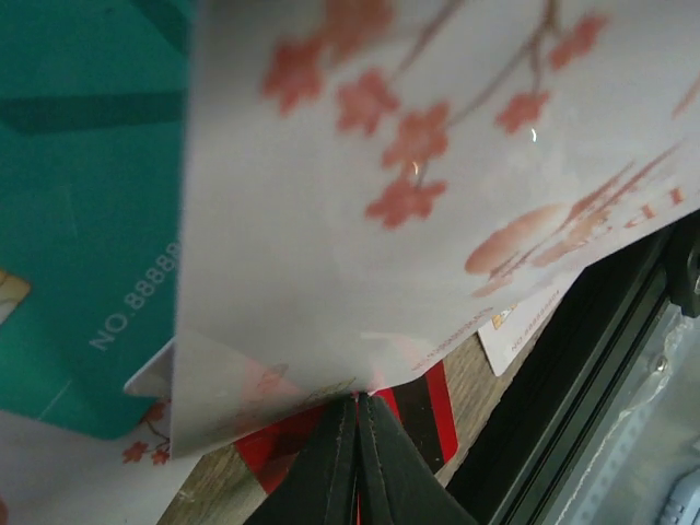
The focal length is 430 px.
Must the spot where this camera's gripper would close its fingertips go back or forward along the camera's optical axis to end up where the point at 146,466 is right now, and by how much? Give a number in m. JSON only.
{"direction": "back", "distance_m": 0.024}

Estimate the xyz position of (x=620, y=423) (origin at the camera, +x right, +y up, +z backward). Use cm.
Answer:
(13.7, -8.1, -21.8)

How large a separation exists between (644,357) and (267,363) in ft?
0.710

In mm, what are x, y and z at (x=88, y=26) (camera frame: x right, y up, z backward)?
(-30, 27, -48)

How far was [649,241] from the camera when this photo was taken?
7.25 inches

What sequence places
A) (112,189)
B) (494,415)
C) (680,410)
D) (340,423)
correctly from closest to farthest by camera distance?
(112,189) < (340,423) < (494,415) < (680,410)

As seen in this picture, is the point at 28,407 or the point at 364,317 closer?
the point at 28,407

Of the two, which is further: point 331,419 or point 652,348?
point 652,348

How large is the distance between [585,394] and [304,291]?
16.6 centimetres

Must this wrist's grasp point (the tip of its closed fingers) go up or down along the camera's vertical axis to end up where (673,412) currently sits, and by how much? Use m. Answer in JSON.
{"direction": "down", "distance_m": 0.070}

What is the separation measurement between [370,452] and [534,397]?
0.123m

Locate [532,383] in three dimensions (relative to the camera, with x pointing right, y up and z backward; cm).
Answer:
(7.0, -4.6, -16.8)

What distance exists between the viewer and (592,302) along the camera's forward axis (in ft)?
0.575

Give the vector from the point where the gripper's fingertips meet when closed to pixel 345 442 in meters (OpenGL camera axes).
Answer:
(-0.002, 0.005, 0.023)

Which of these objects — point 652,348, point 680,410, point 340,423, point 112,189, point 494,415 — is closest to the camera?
point 112,189

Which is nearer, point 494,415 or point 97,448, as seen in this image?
point 97,448

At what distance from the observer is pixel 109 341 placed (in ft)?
0.199

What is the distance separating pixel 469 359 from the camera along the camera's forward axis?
123 millimetres

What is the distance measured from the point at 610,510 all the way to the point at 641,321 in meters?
0.152

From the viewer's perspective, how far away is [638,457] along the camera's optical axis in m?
0.276

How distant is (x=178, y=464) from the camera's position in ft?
0.246

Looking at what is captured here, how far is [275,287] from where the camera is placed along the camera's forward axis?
0.073 m

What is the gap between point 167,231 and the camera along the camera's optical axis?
6.0 centimetres

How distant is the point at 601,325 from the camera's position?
17.7 cm

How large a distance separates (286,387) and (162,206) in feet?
0.137

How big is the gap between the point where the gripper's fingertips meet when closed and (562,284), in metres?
0.090

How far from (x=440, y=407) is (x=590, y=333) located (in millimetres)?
92
